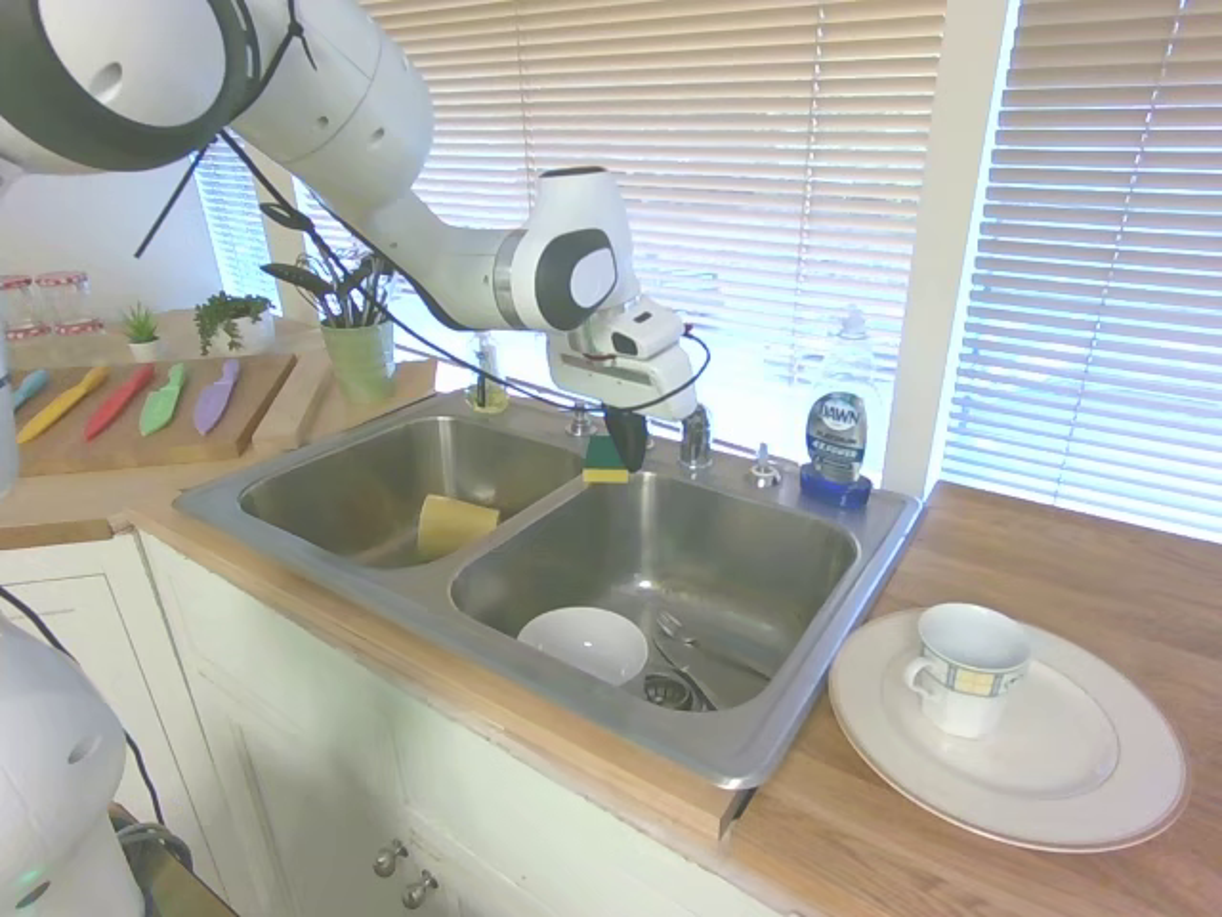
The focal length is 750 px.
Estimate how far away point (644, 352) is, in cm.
72.6
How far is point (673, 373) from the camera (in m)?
0.748
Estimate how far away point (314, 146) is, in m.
0.451
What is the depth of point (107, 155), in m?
0.317
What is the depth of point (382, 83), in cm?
45.2
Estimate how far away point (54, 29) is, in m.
0.282
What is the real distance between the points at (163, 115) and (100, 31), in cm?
3.5
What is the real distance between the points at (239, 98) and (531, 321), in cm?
33.4
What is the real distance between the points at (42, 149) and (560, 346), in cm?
55.2
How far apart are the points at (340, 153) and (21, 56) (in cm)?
19.1
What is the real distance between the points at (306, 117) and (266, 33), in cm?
4.7
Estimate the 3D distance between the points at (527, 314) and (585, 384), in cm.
19.9
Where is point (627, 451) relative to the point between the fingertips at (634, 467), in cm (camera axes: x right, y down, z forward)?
-1.0, -1.8, -2.5
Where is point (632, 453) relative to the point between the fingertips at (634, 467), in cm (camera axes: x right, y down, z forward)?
-0.3, -1.6, -3.0
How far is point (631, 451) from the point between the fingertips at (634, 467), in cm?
3.6
